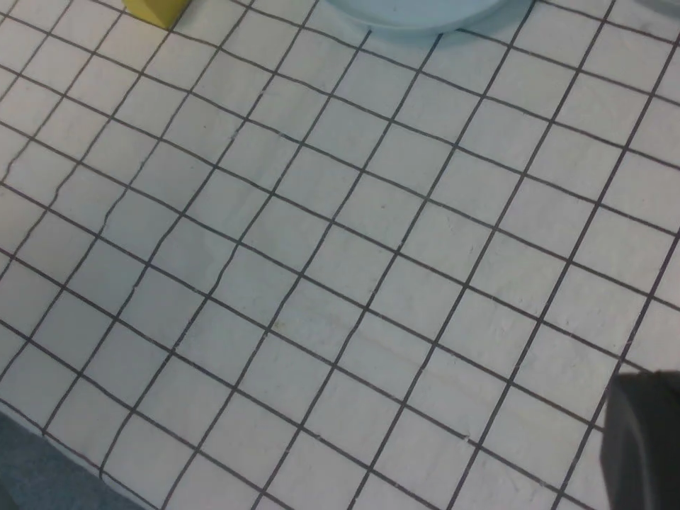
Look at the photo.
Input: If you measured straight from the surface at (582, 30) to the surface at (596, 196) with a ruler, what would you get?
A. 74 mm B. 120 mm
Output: B
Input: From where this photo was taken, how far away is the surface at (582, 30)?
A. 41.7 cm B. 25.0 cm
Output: A
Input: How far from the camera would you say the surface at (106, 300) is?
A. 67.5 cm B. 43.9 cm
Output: B
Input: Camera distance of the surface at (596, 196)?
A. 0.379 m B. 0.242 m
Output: A
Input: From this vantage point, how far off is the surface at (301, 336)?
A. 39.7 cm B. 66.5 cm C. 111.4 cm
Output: A
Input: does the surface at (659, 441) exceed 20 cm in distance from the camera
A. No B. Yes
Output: A
